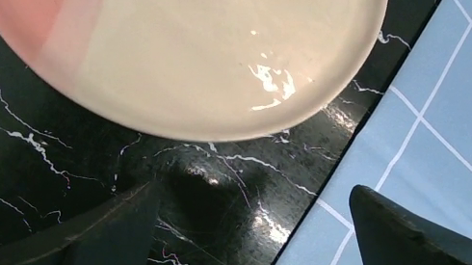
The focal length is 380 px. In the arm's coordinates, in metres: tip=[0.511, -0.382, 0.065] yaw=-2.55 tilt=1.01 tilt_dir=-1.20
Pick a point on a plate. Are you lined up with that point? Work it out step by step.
Plate: pixel (188, 26)
Spot straight below the gripper: (225, 194)
Gap right in the image: about -0.023 m
Gap up in the image: about 0.081 m
Image right, in the arm's axes = (cos(yaw), sin(yaw)) = (cos(-2.55), sin(-2.55)) = (-0.830, -0.558)
Image up, in the arm's axes = (-sin(yaw), cos(yaw)) = (0.558, -0.830)
Move = gap right * image right + gap up * image up = -0.023 * (-0.830, -0.558) + 0.081 * (0.558, -0.830) = (0.064, -0.054) m
Target = tip + move = (0.511, -0.382) + (0.064, -0.054) = (0.575, -0.436) m
Length of the move = sqrt(0.064^2 + (-0.054)^2) = 0.084 m
Lined up (within 0.02 m)? 0.084 >= 0.02, so no
